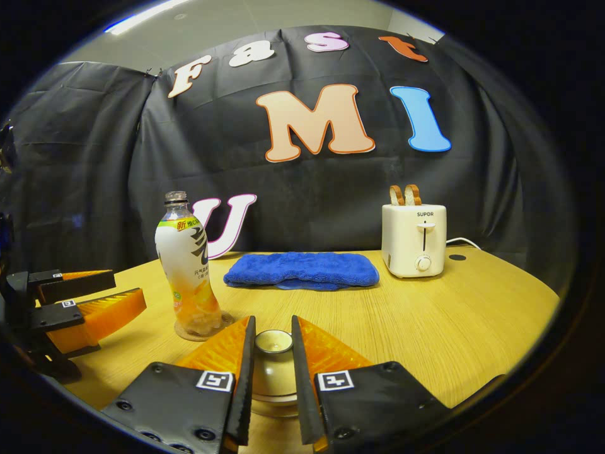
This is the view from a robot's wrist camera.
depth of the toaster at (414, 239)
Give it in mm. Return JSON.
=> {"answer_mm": 371}
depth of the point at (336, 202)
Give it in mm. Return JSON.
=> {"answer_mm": 674}
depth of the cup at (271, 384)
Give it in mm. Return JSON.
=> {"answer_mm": 77}
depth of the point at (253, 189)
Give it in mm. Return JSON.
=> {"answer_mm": 734}
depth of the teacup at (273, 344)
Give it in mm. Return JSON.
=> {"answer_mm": 108}
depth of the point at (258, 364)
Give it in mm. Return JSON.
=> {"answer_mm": 92}
